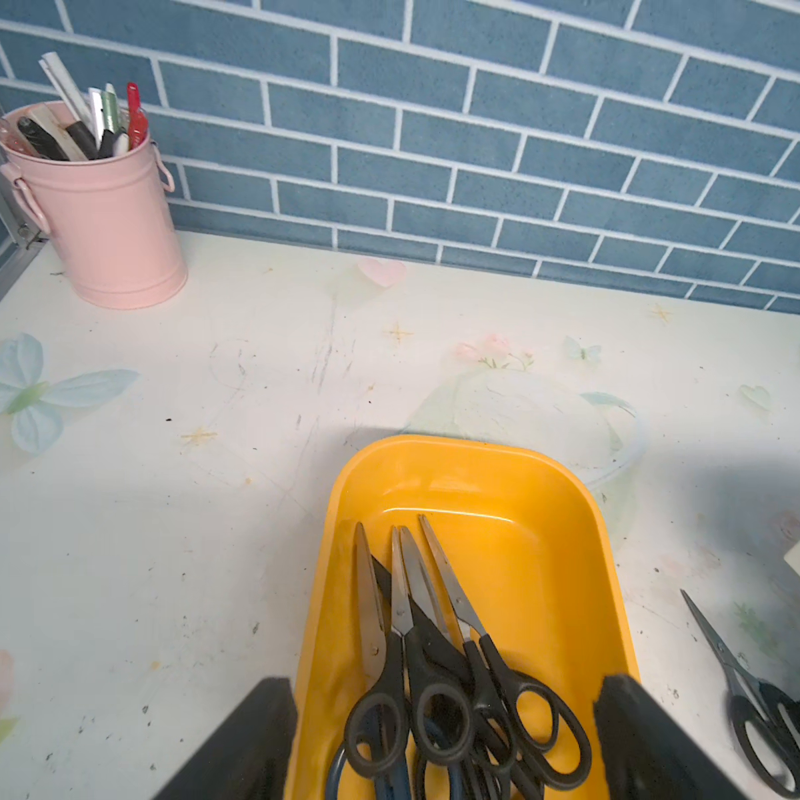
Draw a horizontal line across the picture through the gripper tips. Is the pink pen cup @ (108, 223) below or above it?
above
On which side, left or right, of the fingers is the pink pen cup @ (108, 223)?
left
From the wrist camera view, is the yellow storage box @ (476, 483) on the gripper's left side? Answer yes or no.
no
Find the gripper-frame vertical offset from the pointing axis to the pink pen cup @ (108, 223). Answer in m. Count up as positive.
0.06
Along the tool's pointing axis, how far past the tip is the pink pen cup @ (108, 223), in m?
0.32
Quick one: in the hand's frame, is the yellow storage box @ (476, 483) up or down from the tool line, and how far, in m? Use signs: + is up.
-0.09
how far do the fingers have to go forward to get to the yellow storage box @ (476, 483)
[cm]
20
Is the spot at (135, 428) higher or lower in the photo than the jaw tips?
higher
